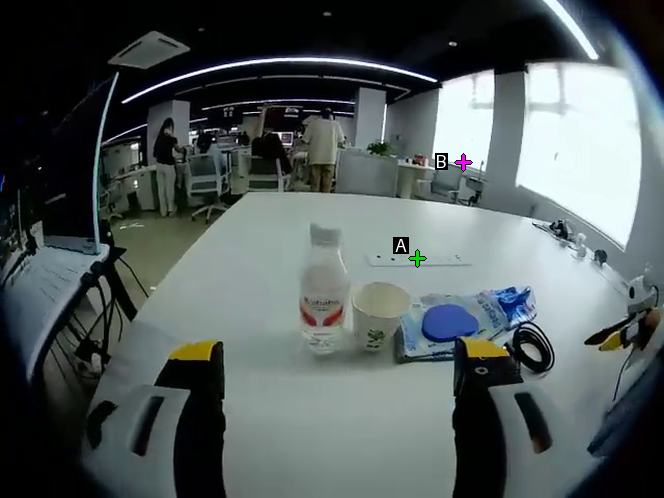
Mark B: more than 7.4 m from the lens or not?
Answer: Nope
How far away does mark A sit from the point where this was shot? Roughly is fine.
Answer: Approx. 0.51 m
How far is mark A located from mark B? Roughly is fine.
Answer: Approx. 3.56 m
